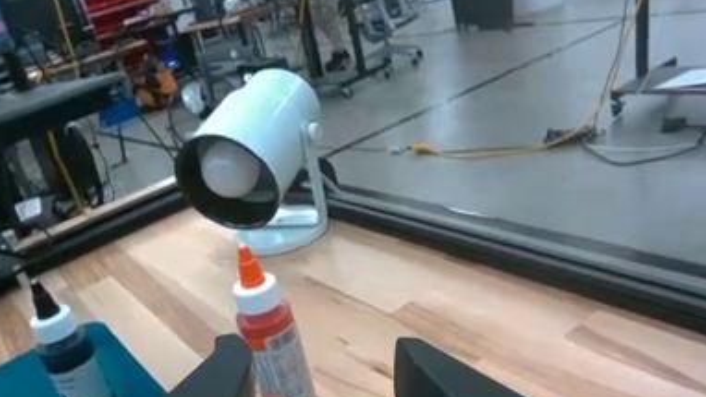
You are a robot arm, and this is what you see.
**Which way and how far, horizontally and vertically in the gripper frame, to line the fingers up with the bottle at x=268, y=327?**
1.1 cm left; 11.1 cm down.

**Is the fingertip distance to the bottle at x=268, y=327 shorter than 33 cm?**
Yep.

